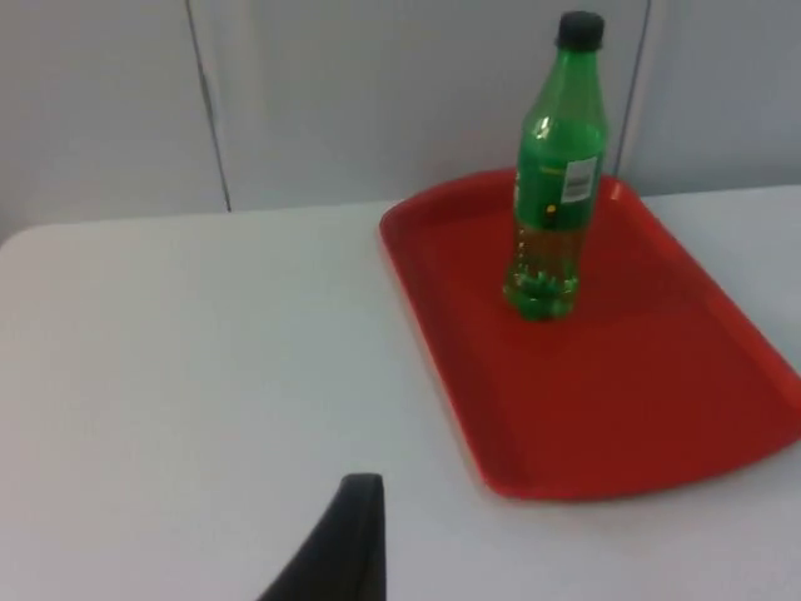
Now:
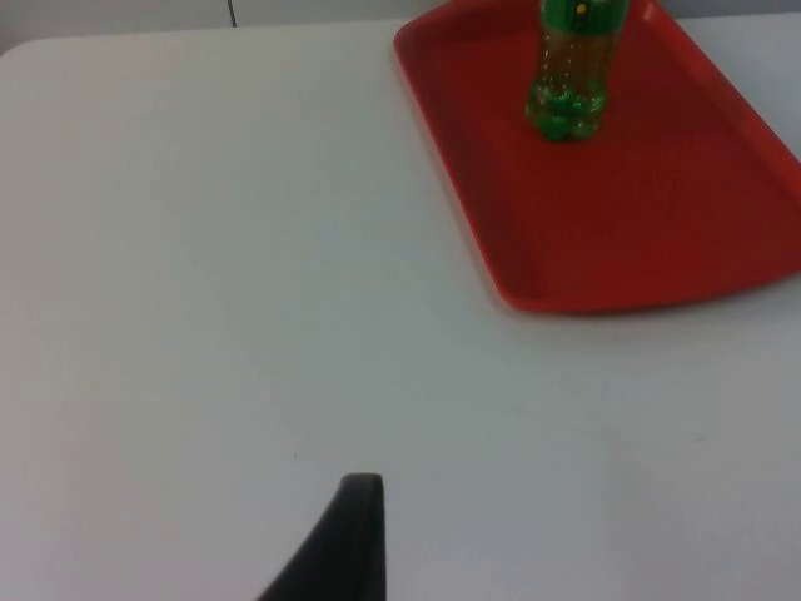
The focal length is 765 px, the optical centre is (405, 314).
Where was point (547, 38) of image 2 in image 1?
[521, 231]
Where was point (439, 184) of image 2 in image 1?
[424, 364]
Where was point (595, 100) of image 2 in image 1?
[568, 282]
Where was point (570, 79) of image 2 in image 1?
[544, 265]
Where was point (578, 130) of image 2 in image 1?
[554, 310]
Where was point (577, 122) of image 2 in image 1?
[553, 302]
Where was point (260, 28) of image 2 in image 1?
[254, 211]
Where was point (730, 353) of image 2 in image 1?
[715, 541]
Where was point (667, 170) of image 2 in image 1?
[642, 348]
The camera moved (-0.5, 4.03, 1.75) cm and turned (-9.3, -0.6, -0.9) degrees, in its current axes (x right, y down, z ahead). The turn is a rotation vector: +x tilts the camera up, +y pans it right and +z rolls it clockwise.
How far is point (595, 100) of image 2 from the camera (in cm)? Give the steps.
In image 1: (568, 282)
Lens distortion: small
With the camera's turn undone = (568, 282) rotated by (9.3, 0.6, 0.9) degrees = (581, 158)
Parallax in y = 158 - 100 = 58 px
Pixels from centre = 158 - 314 = -156 px
Depth = (focal length × move down - pixels from centre × move ahead) / parallax = (765 × 4.03 - (-156) × 1.75) / 58 = (3082.95 - (-273)) / 58 = 3355.95 / 58 = 57.9 cm
